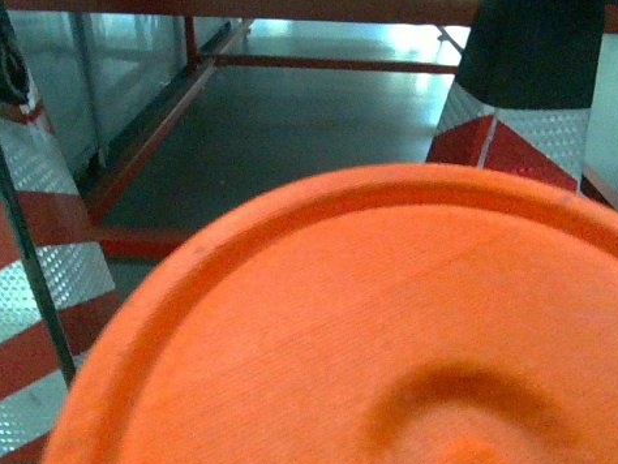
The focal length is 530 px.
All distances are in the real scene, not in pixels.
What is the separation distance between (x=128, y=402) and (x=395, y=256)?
39 mm

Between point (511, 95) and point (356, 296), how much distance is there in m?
0.461

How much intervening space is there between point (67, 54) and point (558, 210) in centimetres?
131.5

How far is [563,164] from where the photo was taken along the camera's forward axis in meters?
0.508

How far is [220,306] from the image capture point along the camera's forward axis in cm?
6.9

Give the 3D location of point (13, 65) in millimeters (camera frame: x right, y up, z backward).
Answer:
(-260, 147, -456)

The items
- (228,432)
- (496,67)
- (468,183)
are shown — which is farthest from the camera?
(496,67)

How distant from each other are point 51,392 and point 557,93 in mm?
585

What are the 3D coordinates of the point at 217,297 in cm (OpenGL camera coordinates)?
(-1.2, -0.9, -7.0)

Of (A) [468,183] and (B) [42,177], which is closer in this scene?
(A) [468,183]

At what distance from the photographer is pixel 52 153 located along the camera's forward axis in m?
0.527

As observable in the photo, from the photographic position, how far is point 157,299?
0.068m

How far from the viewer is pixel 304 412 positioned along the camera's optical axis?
61 millimetres

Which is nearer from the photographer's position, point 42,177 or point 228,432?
point 228,432

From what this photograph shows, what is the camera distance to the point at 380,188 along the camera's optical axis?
0.264ft

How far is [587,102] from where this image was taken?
488 mm

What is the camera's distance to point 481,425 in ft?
0.201
